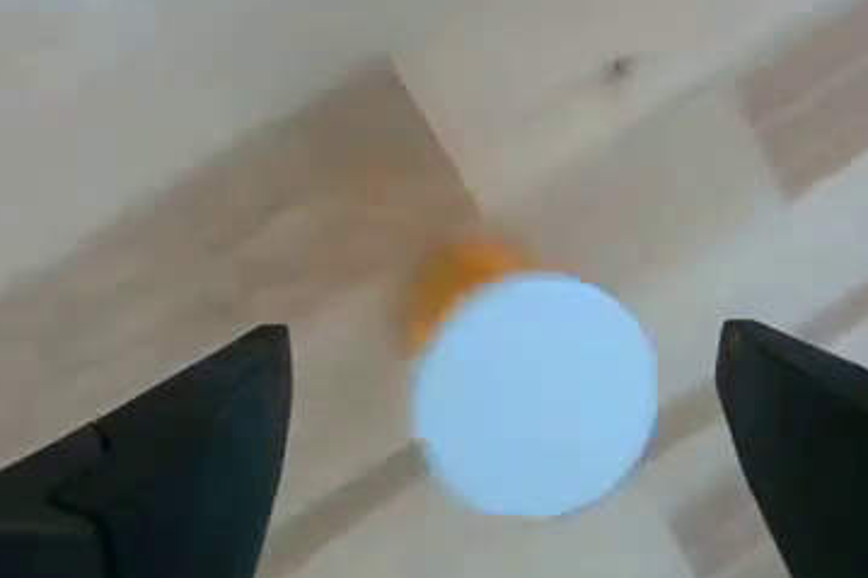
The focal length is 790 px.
Which way is the white cap from the fingertips, left or right, and how far? Reply in plain English. -> Should be 7mm right.
How much more must the gripper move forward for its fingers to be level with the white cap? Reply in plain English. -> Approximately 20mm.
